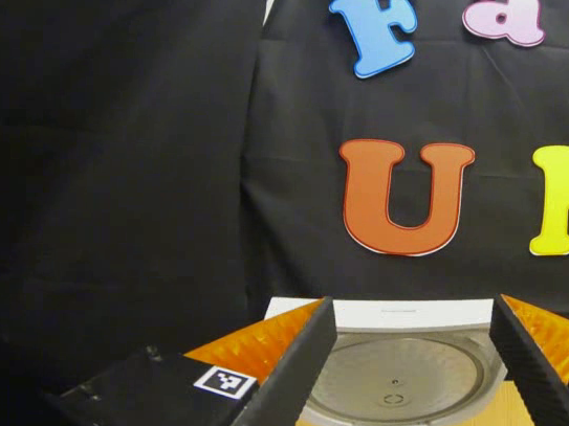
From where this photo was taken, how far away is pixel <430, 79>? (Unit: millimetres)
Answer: 719 mm
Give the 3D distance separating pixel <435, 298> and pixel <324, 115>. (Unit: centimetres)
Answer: 60.5 cm
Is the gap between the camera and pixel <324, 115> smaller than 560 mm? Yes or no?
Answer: No
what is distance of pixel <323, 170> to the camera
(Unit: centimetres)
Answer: 85.2 cm
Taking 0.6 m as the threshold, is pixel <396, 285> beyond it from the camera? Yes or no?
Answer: Yes
